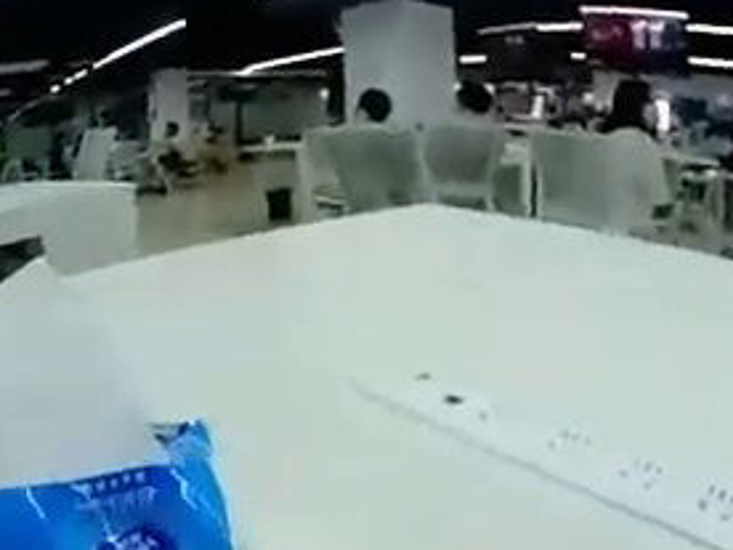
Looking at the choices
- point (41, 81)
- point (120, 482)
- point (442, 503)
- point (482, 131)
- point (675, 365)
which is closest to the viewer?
point (120, 482)

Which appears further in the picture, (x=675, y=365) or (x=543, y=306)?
(x=543, y=306)

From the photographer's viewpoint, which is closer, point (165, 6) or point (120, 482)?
point (120, 482)

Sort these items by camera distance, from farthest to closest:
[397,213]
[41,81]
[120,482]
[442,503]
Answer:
[41,81] > [397,213] > [442,503] > [120,482]

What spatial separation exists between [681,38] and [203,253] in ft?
9.89

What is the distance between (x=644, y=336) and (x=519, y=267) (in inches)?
8.38

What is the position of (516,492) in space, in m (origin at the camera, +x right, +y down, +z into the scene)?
(0.070, 0.094, 0.232)

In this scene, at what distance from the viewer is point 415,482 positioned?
242mm

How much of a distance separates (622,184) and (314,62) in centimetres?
325.1

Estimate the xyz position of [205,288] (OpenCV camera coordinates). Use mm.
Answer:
(-161, 12, 551)

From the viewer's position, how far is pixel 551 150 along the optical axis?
270.5 centimetres

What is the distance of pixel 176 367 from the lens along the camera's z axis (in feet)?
1.20

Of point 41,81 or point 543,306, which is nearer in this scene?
point 543,306

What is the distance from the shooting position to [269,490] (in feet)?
0.77

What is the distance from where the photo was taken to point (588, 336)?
408 millimetres

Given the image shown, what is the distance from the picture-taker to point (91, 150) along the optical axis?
2566 millimetres

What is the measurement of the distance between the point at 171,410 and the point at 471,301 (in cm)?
28.2

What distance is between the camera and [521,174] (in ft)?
10.20

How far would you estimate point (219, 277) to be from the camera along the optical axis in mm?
594

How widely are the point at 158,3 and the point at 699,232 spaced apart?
467.5cm

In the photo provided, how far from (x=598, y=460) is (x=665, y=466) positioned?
0.04 meters

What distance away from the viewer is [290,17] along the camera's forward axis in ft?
15.58

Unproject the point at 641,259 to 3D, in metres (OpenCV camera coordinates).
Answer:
(0.345, -0.028, 0.646)
